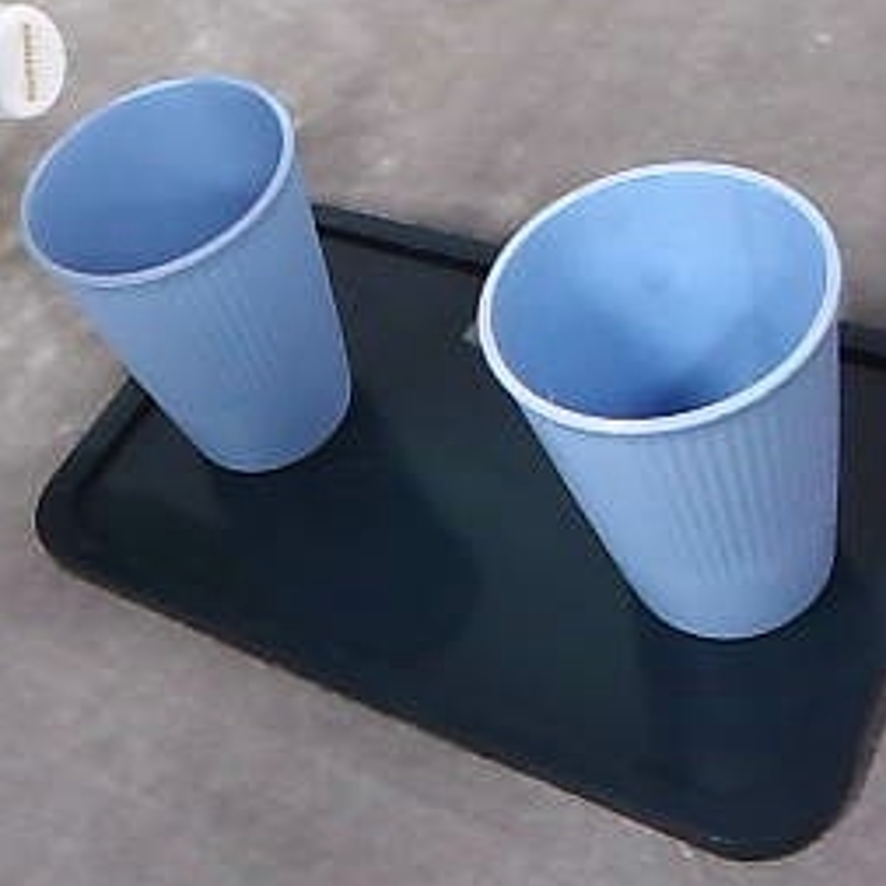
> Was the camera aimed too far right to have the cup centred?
No.
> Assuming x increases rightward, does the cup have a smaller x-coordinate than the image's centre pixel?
No.
